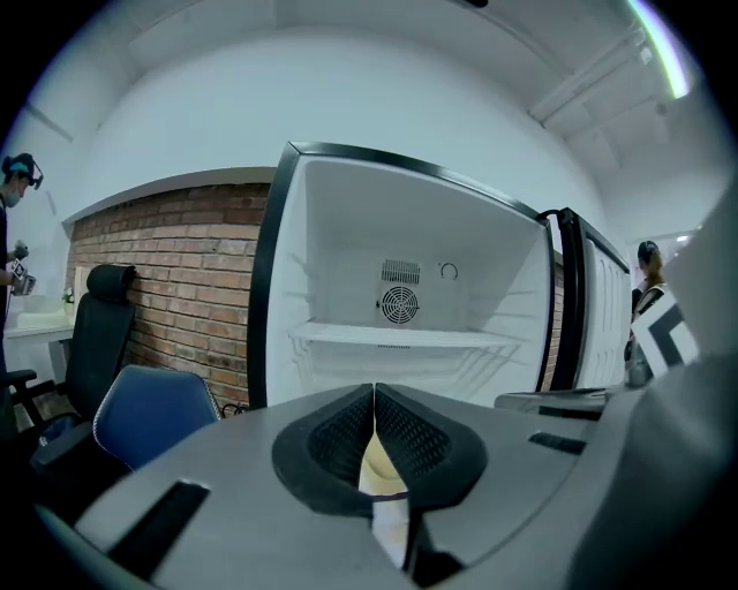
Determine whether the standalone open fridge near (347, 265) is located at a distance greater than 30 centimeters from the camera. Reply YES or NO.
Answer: YES.
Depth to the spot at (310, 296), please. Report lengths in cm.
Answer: 27.8 centimeters.
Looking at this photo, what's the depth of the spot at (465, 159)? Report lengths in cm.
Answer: 55.1 centimeters.
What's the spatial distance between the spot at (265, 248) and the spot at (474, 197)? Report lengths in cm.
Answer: 25.5 centimeters.
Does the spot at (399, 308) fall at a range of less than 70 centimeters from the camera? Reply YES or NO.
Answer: YES.
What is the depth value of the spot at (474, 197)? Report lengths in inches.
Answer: 7.5 inches.
